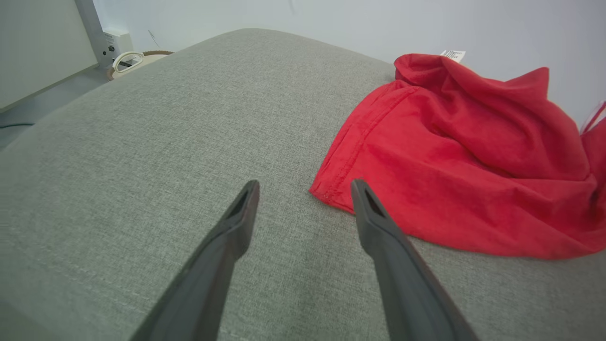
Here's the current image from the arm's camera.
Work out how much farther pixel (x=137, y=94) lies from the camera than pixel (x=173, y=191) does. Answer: Roughly 6.4 cm
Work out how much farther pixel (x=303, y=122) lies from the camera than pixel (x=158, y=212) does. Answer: Roughly 6.6 cm
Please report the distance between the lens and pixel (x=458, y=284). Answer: Roughly 14.5 cm
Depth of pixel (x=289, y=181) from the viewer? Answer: Roughly 17.5 cm
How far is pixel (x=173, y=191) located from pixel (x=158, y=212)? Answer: Roughly 1.7 cm
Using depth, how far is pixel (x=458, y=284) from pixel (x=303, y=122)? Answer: Roughly 16.9 cm
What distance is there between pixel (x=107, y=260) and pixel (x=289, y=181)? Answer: Roughly 12.3 cm
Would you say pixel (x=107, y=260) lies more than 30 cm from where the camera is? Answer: No
